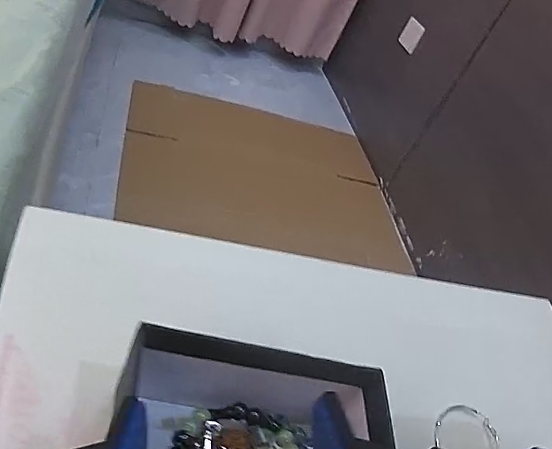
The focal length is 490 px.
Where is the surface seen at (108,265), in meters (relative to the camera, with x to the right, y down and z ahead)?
(-0.090, 0.021, 0.251)

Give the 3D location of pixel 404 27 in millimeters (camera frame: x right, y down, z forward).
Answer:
(387, -587, 1329)

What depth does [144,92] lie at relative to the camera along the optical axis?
48.57 inches

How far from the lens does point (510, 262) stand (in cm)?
87.4

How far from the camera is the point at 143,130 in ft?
3.656

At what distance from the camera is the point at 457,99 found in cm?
109.2

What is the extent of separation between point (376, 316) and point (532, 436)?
149 mm

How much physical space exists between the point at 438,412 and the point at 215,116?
43.73 inches

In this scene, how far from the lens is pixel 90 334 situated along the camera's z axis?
217 millimetres

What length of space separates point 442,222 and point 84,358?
997mm

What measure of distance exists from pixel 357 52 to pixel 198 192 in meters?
0.869

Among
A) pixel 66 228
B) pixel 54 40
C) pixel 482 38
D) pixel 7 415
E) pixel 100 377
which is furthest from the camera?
pixel 482 38

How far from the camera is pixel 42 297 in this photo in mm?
219

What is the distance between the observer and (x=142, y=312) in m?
0.239

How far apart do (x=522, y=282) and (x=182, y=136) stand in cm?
82.1

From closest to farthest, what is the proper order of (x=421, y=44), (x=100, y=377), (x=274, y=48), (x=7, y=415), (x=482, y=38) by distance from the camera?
(x=7, y=415) → (x=100, y=377) → (x=482, y=38) → (x=421, y=44) → (x=274, y=48)

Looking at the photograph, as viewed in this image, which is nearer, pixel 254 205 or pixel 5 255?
pixel 5 255

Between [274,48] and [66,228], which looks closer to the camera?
[66,228]

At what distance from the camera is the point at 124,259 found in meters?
0.258

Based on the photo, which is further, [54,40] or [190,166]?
[190,166]

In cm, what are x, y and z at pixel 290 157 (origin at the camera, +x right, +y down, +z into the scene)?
(3.9, -17.5, 126.8)

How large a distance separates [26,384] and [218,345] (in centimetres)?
9.1

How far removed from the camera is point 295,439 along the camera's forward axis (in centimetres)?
19.9
